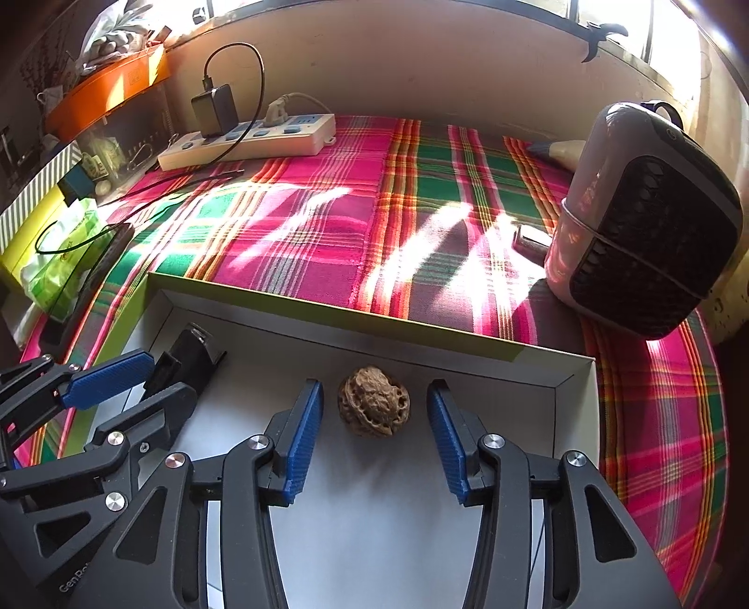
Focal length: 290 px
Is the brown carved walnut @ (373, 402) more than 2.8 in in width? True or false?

False.

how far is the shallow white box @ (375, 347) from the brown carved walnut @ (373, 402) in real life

Roughly 3.3 cm.

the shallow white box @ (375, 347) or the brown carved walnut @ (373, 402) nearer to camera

The brown carved walnut.

